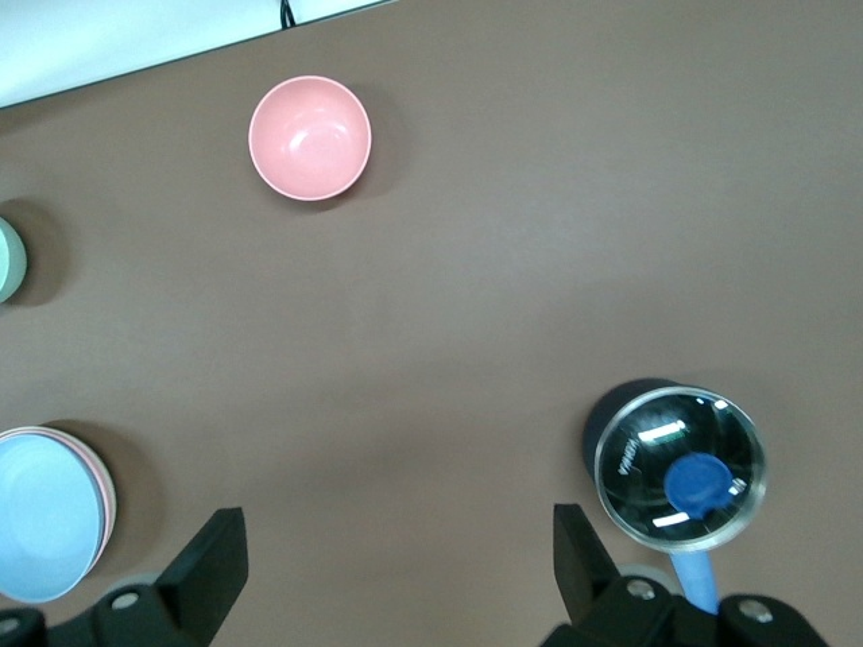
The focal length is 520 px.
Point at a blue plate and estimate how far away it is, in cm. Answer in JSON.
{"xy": [51, 512], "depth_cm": 62.9}
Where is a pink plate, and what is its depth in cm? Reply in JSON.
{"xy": [310, 131], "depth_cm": 61.8}
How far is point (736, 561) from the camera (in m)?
0.619
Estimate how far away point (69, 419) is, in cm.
66.5
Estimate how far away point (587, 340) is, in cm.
61.6
